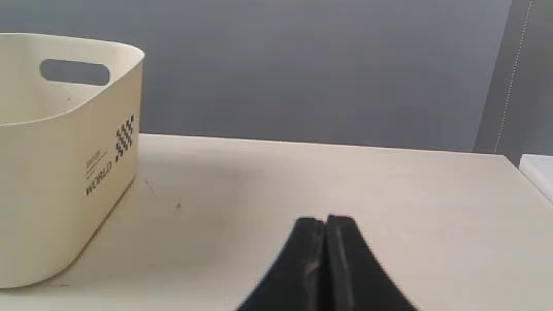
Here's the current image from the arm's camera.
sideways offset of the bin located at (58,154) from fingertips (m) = 0.19 to the left
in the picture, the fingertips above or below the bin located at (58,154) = below
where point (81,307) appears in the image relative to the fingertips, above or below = below
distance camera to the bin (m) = 0.37
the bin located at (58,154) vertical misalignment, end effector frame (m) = 0.08 down
